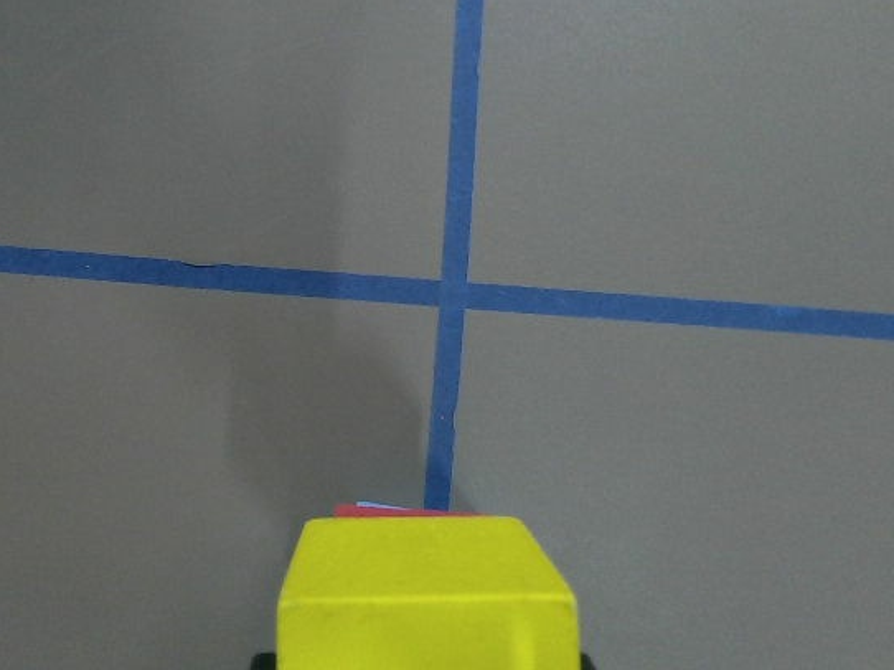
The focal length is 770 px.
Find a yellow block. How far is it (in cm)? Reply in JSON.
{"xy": [449, 591], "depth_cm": 14.8}
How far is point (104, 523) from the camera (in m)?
0.288
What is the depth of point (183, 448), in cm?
28.7
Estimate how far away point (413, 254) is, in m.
0.287
